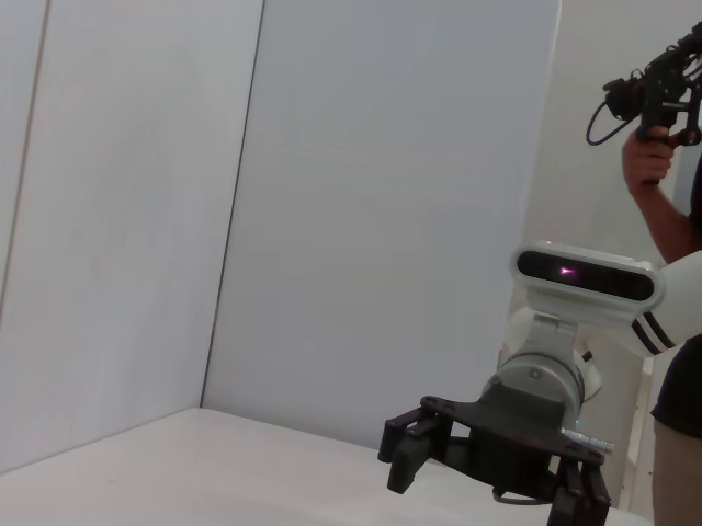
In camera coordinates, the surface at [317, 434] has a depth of 0.863 m.
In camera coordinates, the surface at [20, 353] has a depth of 0.569 m.
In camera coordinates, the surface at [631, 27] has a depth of 1.579 m.
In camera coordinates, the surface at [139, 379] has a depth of 0.751 m.
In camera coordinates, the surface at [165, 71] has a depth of 0.698 m.
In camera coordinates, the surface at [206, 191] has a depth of 0.822 m.
